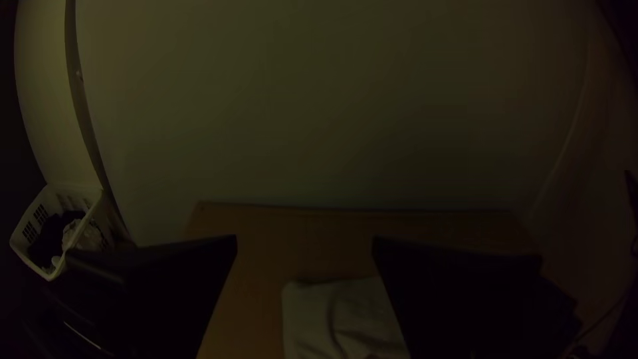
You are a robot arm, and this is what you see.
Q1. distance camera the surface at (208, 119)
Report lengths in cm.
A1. 47.2 centimetres.

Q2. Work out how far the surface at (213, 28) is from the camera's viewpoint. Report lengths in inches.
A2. 13.7 inches.

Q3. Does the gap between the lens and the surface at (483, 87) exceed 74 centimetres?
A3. No.

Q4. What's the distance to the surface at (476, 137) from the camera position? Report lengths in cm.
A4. 52.0 centimetres.

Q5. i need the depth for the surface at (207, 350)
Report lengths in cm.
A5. 30.3 centimetres.

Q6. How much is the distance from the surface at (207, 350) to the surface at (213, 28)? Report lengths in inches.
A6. 23.8 inches.

